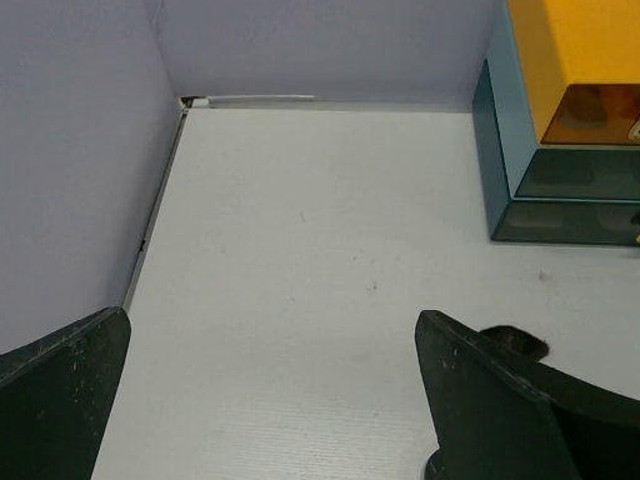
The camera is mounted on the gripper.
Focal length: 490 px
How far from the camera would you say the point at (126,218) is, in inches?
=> Somewhere near 24.0 in.
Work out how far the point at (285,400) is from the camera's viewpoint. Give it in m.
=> It's 0.503 m away.
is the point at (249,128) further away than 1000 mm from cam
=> No.
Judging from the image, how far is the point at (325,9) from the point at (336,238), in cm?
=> Estimated: 28.9 cm.
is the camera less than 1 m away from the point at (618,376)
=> Yes.
